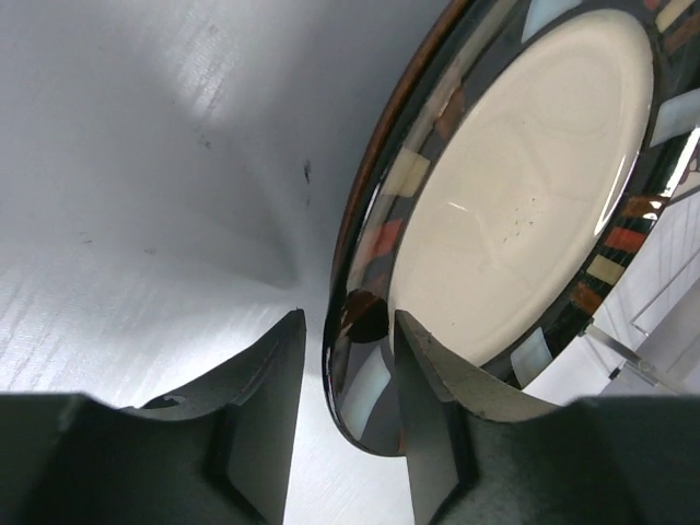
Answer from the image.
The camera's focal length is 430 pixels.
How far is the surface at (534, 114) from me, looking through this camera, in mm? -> 154 mm
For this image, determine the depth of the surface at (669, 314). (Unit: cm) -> 38.6 cm
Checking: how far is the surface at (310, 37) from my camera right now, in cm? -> 10.8 cm
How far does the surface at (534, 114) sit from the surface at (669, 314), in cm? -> 33.7 cm
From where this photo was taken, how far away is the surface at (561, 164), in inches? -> 7.2 in
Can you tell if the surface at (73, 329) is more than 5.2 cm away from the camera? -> yes
